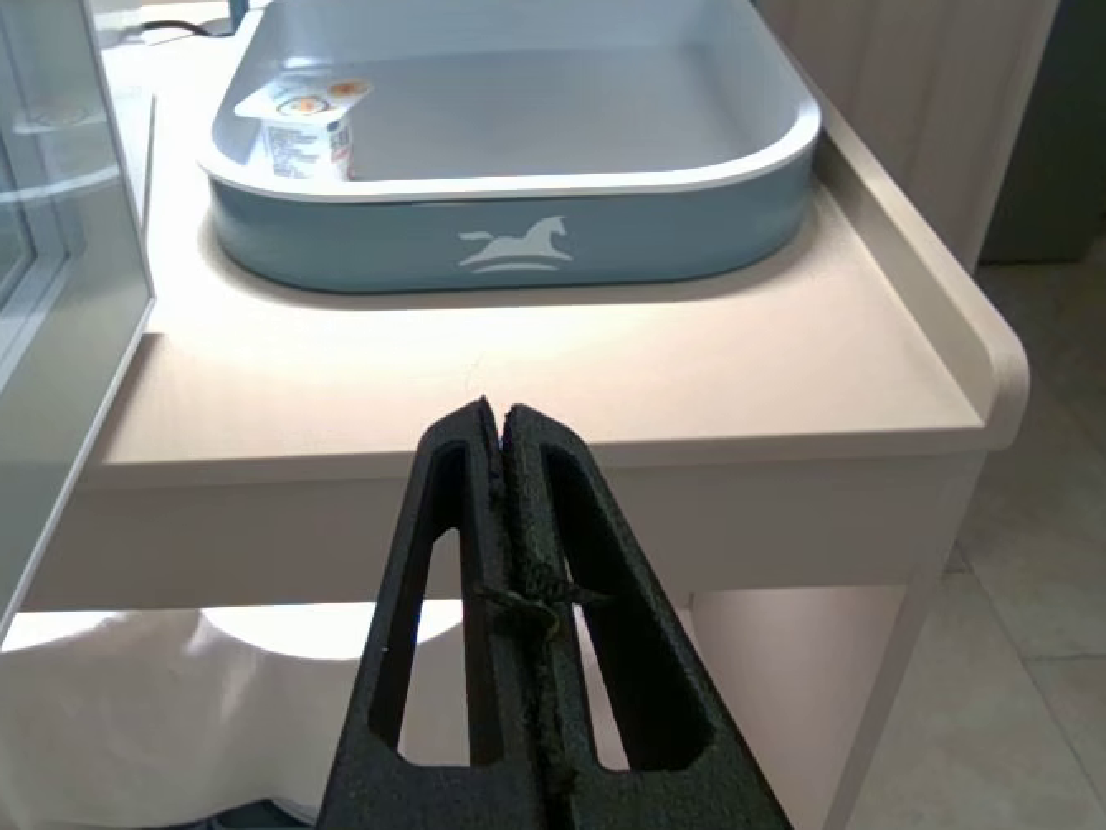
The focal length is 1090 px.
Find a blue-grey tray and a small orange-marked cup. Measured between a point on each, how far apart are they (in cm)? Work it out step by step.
Blue-grey tray: pixel (506, 214), depth ≈ 53.4 cm
Small orange-marked cup: pixel (306, 133), depth ≈ 58.7 cm
Gap across the image ≈ 11.9 cm
Depth gap = 58.7 − 53.4 = 5.3 cm
Total distance = √(gap across the image² + depth gap²) = √(11.9² + 5.3²) = 13.0 cm
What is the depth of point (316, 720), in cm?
73.3
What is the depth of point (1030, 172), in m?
2.097
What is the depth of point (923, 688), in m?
1.424
